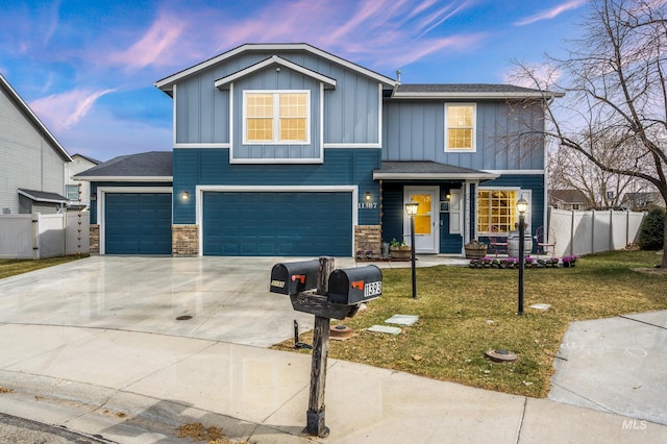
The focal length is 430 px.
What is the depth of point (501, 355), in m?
4.656
